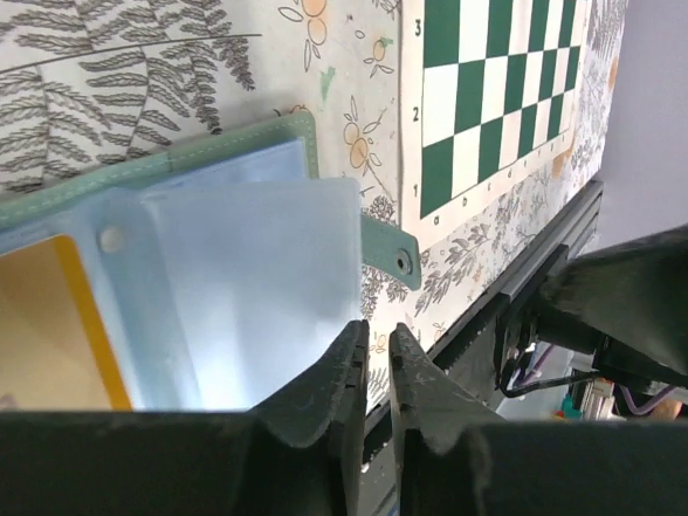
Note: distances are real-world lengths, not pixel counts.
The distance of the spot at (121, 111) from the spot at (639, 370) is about 42 centimeters.
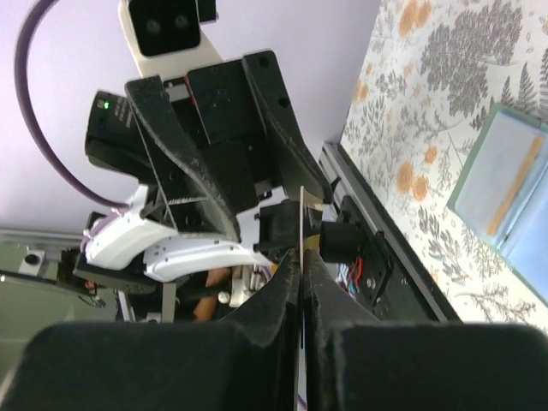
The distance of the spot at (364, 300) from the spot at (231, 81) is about 36 centimeters.
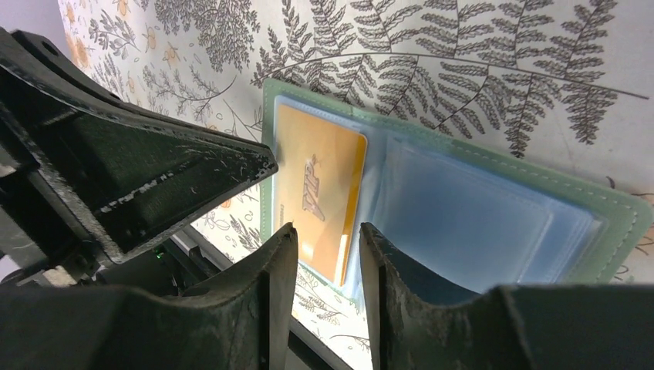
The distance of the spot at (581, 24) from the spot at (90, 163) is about 18 centimeters.
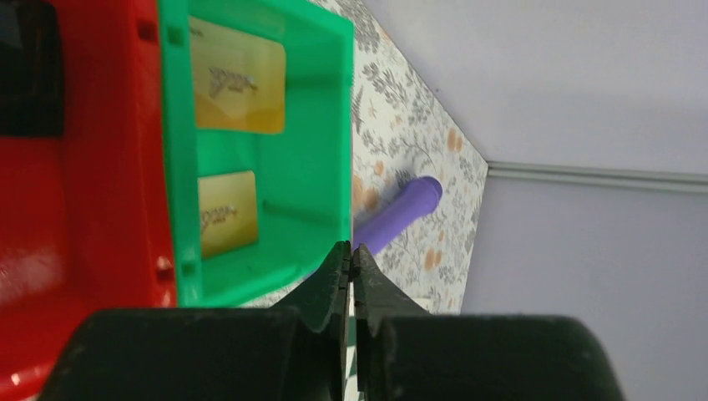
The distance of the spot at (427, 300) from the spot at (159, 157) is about 53 centimeters.
